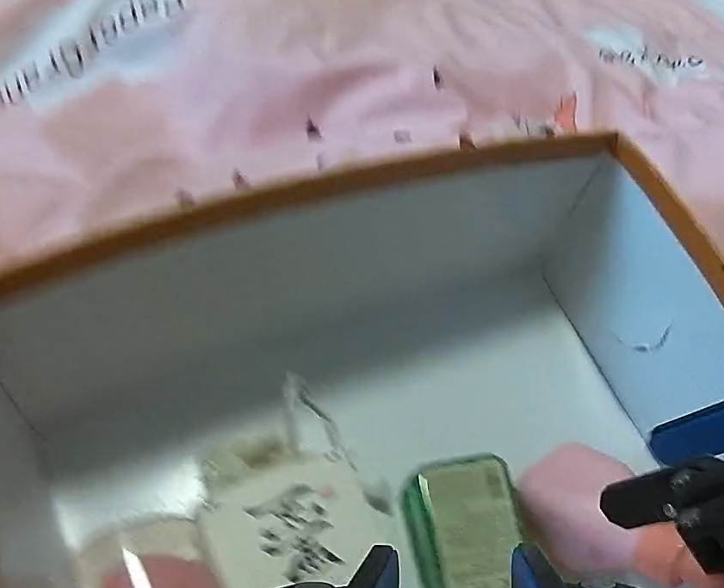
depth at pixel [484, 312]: 13.7 in
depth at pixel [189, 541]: 9.1 in
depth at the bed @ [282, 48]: 17.4 in
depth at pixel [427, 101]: 17.3 in
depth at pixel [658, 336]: 11.6 in
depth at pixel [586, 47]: 22.5 in
